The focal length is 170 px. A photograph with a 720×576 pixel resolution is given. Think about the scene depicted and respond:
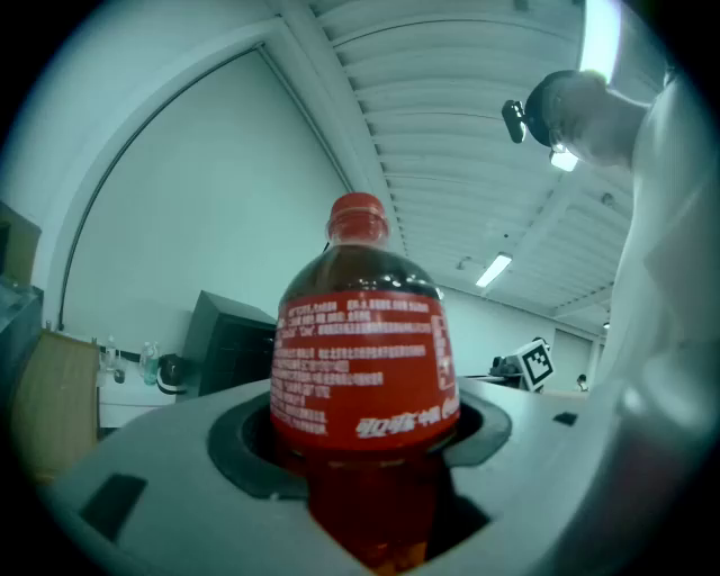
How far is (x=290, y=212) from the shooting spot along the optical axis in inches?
49.90

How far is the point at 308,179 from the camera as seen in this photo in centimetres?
130.3

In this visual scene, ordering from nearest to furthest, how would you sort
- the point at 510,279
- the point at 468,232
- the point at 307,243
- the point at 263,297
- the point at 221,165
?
the point at 221,165 → the point at 263,297 → the point at 307,243 → the point at 468,232 → the point at 510,279

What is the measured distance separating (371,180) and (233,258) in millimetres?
1607

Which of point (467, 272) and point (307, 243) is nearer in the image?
point (307, 243)

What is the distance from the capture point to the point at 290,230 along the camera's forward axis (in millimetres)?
1324

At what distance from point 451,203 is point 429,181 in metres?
0.390

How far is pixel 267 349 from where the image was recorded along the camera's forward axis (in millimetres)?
815

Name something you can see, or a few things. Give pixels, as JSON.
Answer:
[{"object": "bottle", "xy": [363, 349]}]

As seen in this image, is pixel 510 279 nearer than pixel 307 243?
No

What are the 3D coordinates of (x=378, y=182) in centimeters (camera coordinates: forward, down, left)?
(180.6, -126.1, -21.2)

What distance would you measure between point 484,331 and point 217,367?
4.148 m

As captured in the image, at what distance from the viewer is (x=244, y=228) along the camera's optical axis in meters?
0.989

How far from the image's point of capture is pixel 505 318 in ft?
9.899

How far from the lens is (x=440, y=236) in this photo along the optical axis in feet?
8.114

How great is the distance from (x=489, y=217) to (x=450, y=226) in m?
0.572

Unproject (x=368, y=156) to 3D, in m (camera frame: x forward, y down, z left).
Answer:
(1.481, -1.362, -0.081)

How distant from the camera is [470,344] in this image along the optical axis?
301.5 centimetres
